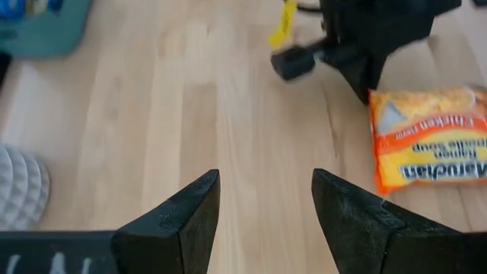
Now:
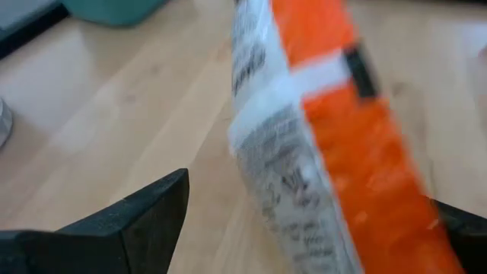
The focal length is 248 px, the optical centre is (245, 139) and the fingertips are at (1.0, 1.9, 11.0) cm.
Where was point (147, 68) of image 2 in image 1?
[111, 80]
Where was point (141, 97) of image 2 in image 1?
[122, 109]
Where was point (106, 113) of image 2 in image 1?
[103, 132]
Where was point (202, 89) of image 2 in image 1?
[162, 84]
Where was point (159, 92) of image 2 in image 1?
[132, 99]
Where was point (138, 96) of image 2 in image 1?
[118, 109]
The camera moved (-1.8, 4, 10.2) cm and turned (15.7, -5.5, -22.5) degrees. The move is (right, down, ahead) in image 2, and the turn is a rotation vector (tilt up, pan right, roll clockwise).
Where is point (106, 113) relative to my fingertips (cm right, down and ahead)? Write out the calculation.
Same point in image 1: (103, 132)
Lens distortion: small
With the camera's turn undone = (103, 132) rotated by (-15.7, 5.5, 22.5) degrees = (132, 150)
Parallax in y = 150 - 113 = 37 px
Pixels from centre = 150 - 139 = 11 px
Depth = (focal length × move down - pixels from centre × move ahead) / parallax = (248 × 4 - 11 × 10.2) / 37 = (992 - 112.2) / 37 = 879.8 / 37 = 23.8 cm
Right of the camera ≈ -13.5 cm
Down from the camera ≈ -2.5 cm
From the fingertips = (right, down, depth) - fingertips = (-13.5, -2.5, 23.8) - (1.0, 1.9, 11.0) = (-14.5, -4.4, 12.8) cm
Between the fingers? no
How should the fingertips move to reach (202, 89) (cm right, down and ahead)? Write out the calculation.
Same point in image 1: (162, 84)
Lens distortion: small
With the camera's turn undone = (162, 84) rotated by (-15.7, 5.5, 22.5) degrees = (203, 130)
Parallax in y = 130 - 89 = 41 px
Pixels from centre = 130 - 139 = -9 px
Depth = (focal length × move down - pixels from centre × move ahead) / parallax = (248 × 4 - (-9) × 10.2) / 41 = (992 - (-91.8)) / 41 = 1083.8 / 41 = 26.4 cm
Right of the camera = (x - centre x) × depth / focal length = (202 - 245) × 26.4 / 248 = -4.6 cm
Down from the camera = (y - centre y) × depth / focal length = (89 - 139) × 26.4 / 248 = -5.3 cm
From the fingertips = (right, down, depth) - fingertips = (-4.6, -5.3, 26.4) - (1.0, 1.9, 11.0) = (-5.6, -7.2, 15.4) cm
Between the fingers? no
